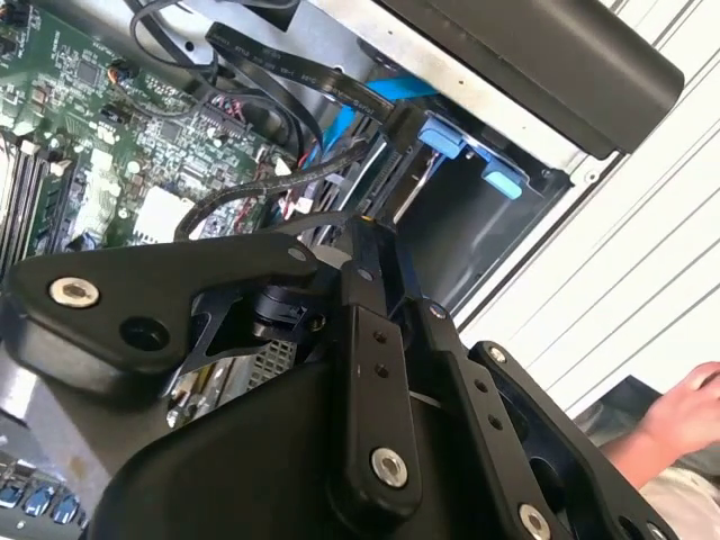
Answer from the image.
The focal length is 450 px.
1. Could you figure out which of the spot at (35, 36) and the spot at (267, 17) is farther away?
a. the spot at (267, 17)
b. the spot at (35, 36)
b
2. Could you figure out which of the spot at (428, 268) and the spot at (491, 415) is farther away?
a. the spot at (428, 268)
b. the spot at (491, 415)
a
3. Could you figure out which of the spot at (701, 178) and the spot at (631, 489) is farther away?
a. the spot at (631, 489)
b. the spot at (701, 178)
b
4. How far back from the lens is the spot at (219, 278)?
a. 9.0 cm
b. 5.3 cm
a
